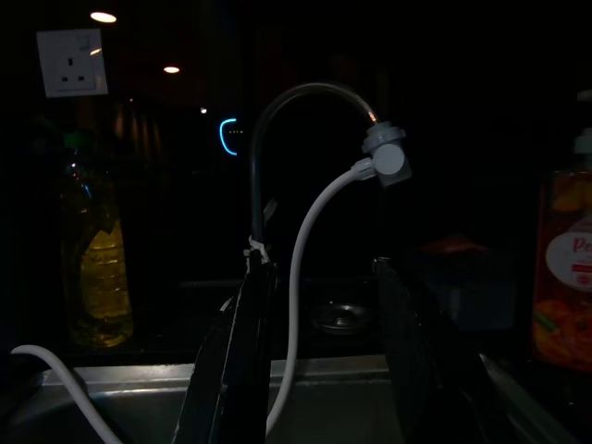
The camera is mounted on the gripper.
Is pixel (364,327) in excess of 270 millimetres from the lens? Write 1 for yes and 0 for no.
1
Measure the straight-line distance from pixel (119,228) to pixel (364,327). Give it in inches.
That's roughly 13.2 inches.
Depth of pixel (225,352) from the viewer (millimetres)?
Depth: 70 millimetres.
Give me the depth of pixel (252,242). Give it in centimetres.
Around 47.3 centimetres.
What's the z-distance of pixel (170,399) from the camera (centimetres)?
I'd say 43.0 centimetres.
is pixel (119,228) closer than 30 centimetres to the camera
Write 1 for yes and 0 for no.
0
